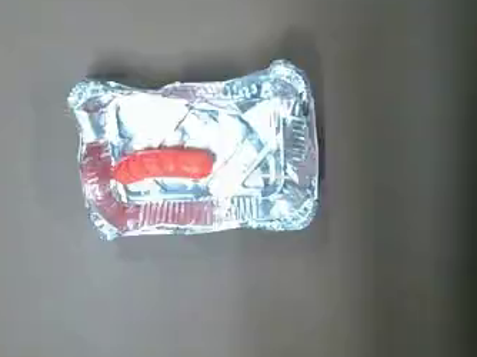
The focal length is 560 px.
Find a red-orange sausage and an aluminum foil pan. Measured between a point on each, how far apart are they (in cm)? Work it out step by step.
Red-orange sausage: at (157, 163), depth ≈ 55.8 cm
Aluminum foil pan: at (217, 156), depth ≈ 56.1 cm
Difference in the image plane ≈ 6.1 cm
Depth difference = 56.1 - 55.8 = 0.3 cm
Distance = √(difference in the image plane² + depth difference²) = √(6.1² + 0.3²) = 6.1 cm
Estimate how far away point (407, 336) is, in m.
0.592
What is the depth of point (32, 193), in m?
0.586
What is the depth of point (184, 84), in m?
0.502
